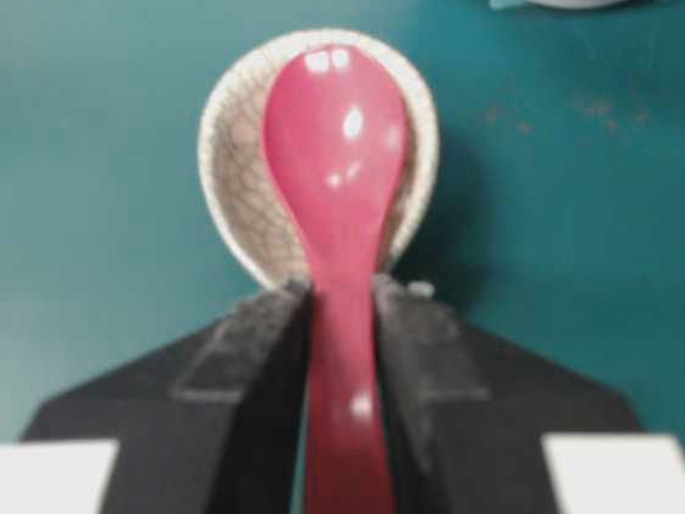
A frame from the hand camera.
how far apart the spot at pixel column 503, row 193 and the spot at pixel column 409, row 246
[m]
0.032m
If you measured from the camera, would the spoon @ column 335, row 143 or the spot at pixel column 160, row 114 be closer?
the spoon @ column 335, row 143
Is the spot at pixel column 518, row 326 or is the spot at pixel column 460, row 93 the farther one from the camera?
the spot at pixel column 460, row 93
